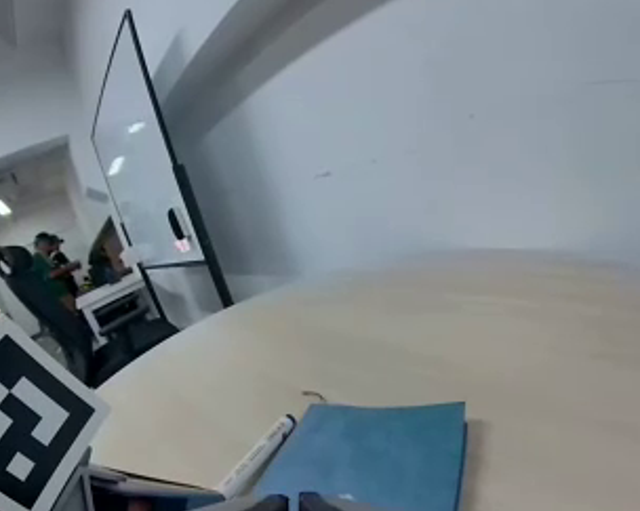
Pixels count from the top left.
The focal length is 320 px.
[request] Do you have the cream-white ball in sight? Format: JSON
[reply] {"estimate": false}
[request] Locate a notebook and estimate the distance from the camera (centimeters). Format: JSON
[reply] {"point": [382, 459], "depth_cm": 19.9}
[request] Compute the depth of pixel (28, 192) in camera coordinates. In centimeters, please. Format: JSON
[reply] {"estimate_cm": 369.9}
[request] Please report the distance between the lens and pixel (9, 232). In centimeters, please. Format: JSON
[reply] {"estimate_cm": 350.0}
